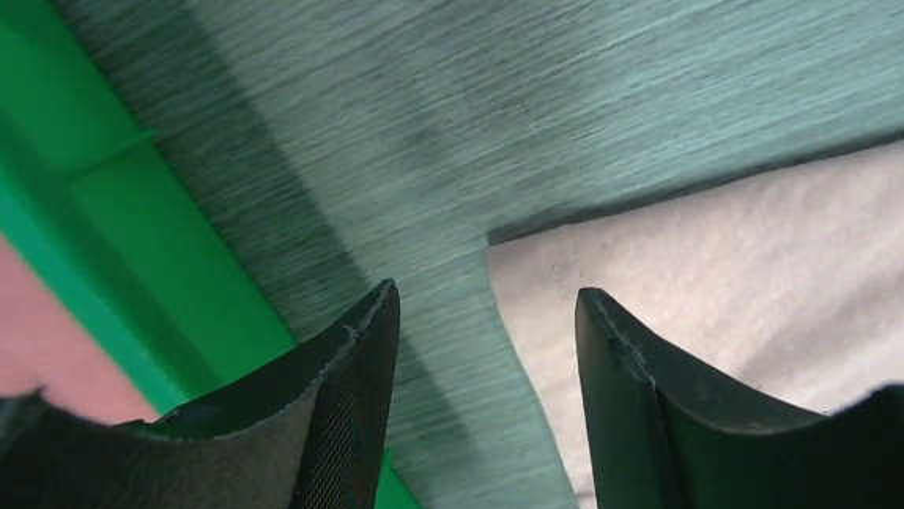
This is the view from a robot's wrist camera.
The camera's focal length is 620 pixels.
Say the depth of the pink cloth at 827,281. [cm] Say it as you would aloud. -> eighteen centimetres
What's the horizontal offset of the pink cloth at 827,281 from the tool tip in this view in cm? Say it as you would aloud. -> ten centimetres right
